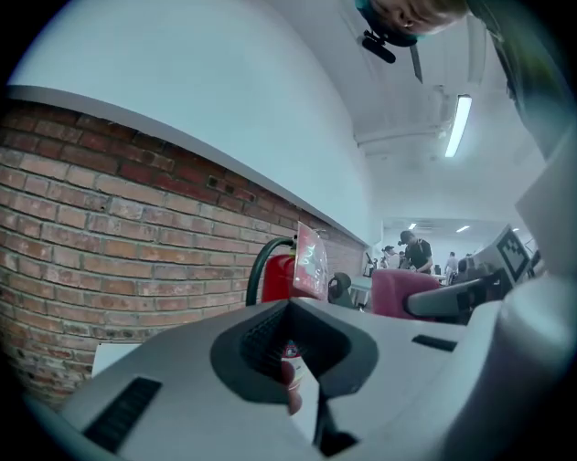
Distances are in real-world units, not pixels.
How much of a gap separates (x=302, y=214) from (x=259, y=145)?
1.856 feet

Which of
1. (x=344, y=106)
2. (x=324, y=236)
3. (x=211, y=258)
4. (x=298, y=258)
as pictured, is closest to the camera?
(x=298, y=258)

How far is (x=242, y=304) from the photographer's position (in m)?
0.60

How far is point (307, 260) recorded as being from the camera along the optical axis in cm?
22.5

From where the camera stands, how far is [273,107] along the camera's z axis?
0.51 m

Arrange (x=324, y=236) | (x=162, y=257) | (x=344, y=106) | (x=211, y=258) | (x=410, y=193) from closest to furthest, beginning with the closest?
(x=162, y=257) → (x=211, y=258) → (x=324, y=236) → (x=344, y=106) → (x=410, y=193)

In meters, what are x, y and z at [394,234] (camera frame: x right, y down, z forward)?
(3.847, 0.136, 4.300)

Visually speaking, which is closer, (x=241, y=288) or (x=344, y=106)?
(x=241, y=288)

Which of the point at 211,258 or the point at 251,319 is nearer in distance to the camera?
the point at 251,319

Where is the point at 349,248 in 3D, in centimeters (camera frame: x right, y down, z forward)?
(91.3, 27.4, 195.3)

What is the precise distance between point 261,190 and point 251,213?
0.14 m

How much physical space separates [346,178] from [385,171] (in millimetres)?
2153

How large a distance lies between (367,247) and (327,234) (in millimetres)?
2228

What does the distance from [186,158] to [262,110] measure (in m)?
0.36

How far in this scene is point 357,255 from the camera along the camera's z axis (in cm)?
239.3

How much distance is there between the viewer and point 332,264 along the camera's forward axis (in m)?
1.44

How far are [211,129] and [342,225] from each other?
1163 millimetres

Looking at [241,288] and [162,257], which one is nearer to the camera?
[162,257]

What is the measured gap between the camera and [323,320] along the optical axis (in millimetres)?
72

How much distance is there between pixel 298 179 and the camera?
66.6 centimetres

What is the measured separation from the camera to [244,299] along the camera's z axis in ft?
2.00

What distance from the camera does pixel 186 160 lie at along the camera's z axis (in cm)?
39.3

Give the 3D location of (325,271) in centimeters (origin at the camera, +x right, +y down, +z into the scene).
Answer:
(6.9, 7.6, 24.3)
